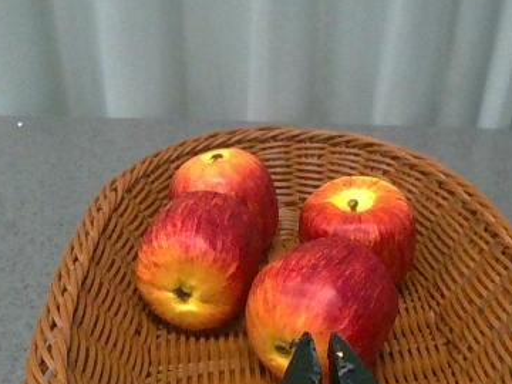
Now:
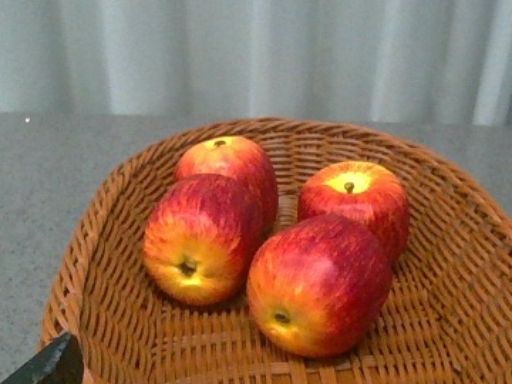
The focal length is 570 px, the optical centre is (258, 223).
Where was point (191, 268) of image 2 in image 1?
[186, 293]
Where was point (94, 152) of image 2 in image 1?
[88, 159]
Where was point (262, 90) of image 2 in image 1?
[261, 90]
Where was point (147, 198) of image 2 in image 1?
[141, 214]
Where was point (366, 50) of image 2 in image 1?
[368, 51]
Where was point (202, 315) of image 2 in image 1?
[199, 340]
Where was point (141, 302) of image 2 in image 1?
[135, 328]
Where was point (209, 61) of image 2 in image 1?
[207, 63]
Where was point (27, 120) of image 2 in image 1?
[20, 124]
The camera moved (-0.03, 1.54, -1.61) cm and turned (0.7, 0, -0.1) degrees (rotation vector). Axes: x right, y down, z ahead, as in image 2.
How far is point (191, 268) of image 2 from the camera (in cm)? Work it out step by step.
In image 1: (186, 293)
Lens distortion: small
With the camera's turn undone = (186, 293) rotated by (-0.7, 0, 0.1) degrees = (186, 300)
Disparity in y = 300 - 268 = 32 px
Pixels from centre = 300 - 223 = 77 px
Depth = (focal length * move down - pixels from centre * move ahead) / disparity = (570 * 1.54 - 77 * (-1.61)) / 32 = (877.8 - (-123.97)) / 32 = 1001.77 / 32 = 31.3 cm
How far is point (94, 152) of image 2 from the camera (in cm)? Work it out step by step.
In image 1: (88, 159)
Lens distortion: small
With the camera's turn undone = (88, 159) rotated by (-0.7, 0, 0.1) degrees = (88, 166)
Disparity in y = 166 - 152 = 14 px
Pixels from centre = 166 - 223 = -57 px
Depth = (focal length * move down - pixels from centre * move ahead) / disparity = (570 * 1.54 - (-57) * (-1.61)) / 14 = (877.8 - 91.77) / 14 = 786.03 / 14 = 56.1 cm
